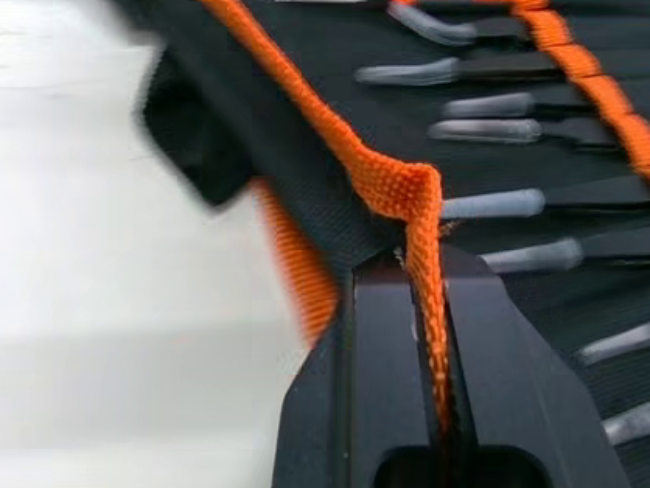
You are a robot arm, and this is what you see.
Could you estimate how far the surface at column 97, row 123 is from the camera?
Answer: roughly 0.139 m
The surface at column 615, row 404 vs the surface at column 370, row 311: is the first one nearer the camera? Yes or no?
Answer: no
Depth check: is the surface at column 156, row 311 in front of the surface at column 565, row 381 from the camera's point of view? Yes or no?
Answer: no
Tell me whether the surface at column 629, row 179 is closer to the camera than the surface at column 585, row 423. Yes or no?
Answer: no
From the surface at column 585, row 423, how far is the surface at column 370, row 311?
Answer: roughly 0.026 m
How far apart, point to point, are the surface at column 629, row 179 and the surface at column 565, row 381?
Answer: roughly 0.106 m
